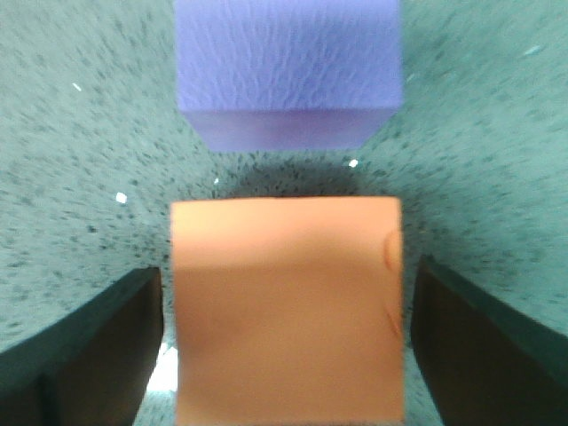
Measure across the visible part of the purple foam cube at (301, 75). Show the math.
True size ≈ 6.1 cm
Opposite edges: (177, 75), (400, 75)
Size in the image = 400 − 177 = 223 px
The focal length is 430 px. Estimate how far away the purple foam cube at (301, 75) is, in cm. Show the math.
Depth = focal length × true size / size in the image = 430 × 6.1 / 223 = 11.8 cm
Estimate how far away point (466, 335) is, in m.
0.089
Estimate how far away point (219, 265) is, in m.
0.117
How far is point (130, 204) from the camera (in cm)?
17.5
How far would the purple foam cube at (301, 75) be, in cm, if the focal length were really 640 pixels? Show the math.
Depth = focal length × true size / size in the image = 640 × 6.1 / 223 = 17.5 cm
